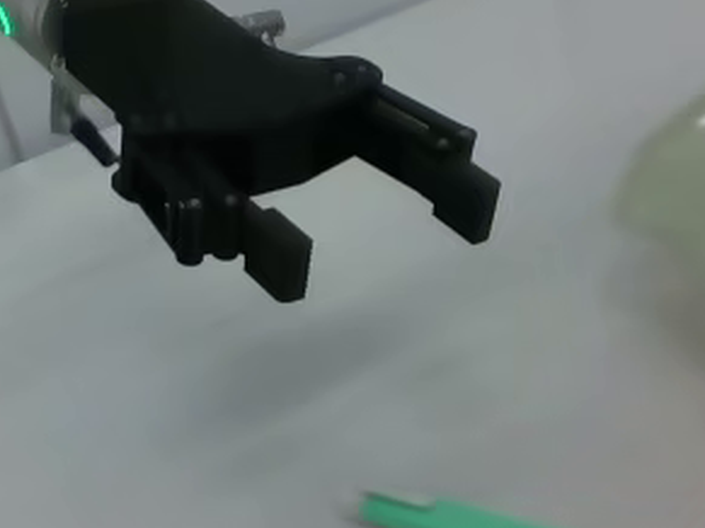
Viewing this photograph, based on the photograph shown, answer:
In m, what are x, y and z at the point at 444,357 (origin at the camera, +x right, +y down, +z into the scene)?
(0.036, 0.037, 0.586)

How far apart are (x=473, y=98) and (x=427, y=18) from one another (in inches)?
6.84

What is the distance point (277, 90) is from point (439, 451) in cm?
16.1

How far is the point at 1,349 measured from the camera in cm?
69.3

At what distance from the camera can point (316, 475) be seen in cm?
53.3

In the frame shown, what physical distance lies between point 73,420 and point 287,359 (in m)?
0.094

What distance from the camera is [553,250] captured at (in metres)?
0.648

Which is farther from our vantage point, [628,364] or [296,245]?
[628,364]

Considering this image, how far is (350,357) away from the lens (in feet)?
1.983

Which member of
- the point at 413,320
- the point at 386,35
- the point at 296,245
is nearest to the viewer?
the point at 296,245

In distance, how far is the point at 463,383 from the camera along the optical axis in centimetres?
56.6

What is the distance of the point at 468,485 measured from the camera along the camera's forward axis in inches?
19.96

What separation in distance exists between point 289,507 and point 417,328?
12.1 centimetres

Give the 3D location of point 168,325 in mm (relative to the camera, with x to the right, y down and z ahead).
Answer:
(-85, 29, 673)

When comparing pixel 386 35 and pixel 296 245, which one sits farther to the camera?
pixel 386 35

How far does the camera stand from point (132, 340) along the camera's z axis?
2.188ft

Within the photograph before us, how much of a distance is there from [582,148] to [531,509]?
0.957 feet

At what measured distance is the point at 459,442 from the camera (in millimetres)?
531

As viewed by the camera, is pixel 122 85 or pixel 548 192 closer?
pixel 122 85

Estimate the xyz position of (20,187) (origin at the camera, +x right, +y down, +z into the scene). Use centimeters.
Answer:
(-20.6, -4.7, 89.5)

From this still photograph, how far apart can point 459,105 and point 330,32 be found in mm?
205

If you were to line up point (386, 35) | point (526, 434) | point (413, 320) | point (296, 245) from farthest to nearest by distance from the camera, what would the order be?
point (386, 35), point (413, 320), point (526, 434), point (296, 245)

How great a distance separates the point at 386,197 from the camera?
74.4cm
